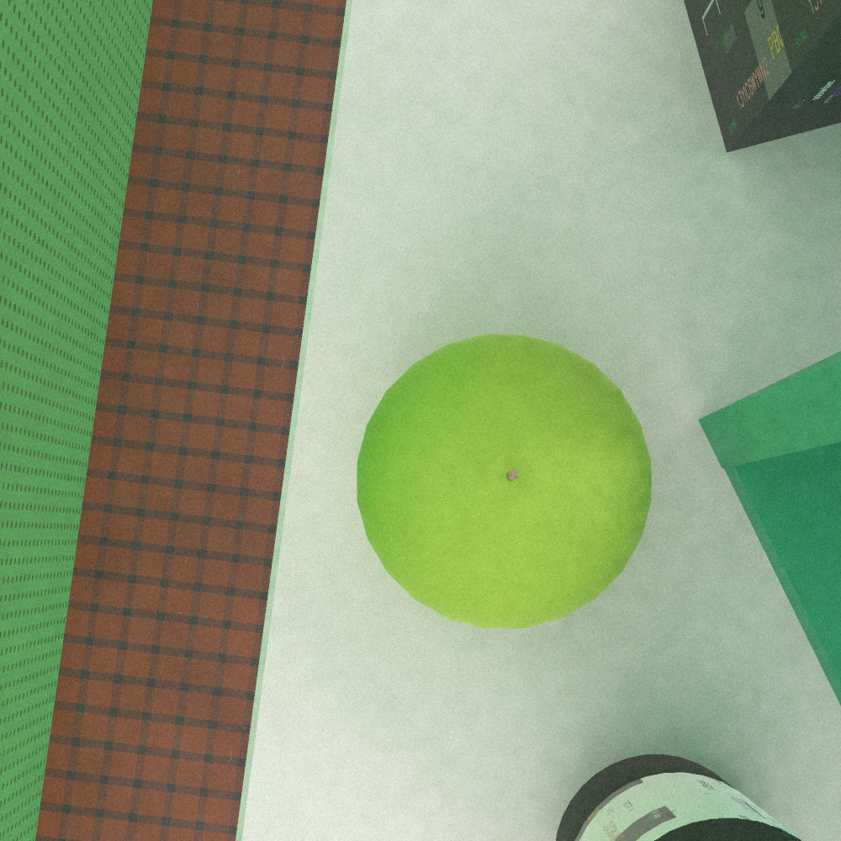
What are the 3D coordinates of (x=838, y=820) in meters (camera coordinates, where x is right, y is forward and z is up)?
(0.122, 0.501, -0.117)

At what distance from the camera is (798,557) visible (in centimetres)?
49.0

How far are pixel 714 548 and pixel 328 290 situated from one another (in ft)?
0.452

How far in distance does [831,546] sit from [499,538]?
0.370 feet

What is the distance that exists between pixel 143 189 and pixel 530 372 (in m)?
0.904

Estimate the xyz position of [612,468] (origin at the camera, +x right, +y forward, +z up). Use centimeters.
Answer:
(5.0, 44.1, -1.2)

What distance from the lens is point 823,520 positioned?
0.491m

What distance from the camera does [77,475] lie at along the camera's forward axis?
125.4 centimetres

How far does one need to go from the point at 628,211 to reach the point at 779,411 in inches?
4.88

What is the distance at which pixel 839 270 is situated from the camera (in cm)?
51.2

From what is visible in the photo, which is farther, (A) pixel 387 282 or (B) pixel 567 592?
(A) pixel 387 282

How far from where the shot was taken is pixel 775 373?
51.0 cm

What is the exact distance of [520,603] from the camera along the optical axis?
44.5 cm

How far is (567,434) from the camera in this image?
17.20 inches

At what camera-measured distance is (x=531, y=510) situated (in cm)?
43.3

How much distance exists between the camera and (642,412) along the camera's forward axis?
50.9 centimetres

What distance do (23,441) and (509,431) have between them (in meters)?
0.690

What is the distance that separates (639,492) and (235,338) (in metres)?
0.869

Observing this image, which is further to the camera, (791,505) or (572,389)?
(791,505)

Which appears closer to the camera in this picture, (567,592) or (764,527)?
(567,592)

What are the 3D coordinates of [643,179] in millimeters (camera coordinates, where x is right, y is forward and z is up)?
(67, 514, 72)
